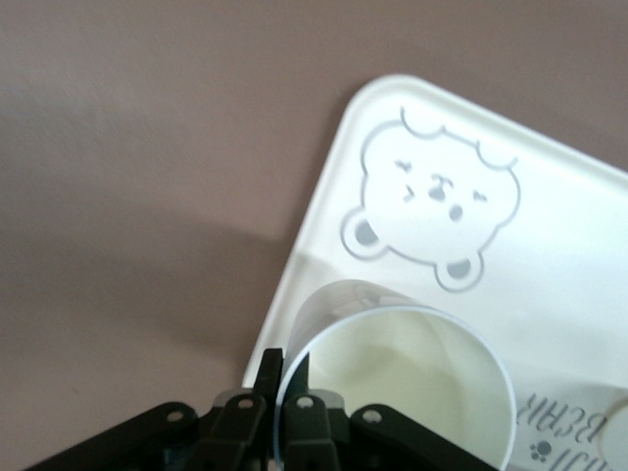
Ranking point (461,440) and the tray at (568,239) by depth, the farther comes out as the tray at (568,239).
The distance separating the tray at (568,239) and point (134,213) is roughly 26 centimeters.
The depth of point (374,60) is 23 centimeters.
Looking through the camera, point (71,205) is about 22 centimeters away.
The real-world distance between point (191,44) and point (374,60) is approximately 10 centimeters.
